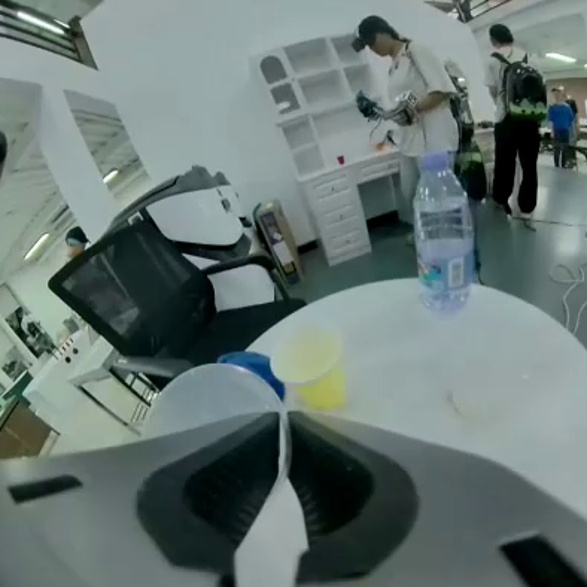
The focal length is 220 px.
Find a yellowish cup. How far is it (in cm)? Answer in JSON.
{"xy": [309, 365], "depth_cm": 20.3}
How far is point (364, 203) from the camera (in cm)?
214.6
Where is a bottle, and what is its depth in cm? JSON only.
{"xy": [441, 207], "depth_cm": 19.1}
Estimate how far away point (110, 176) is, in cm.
295.2
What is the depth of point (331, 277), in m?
1.753
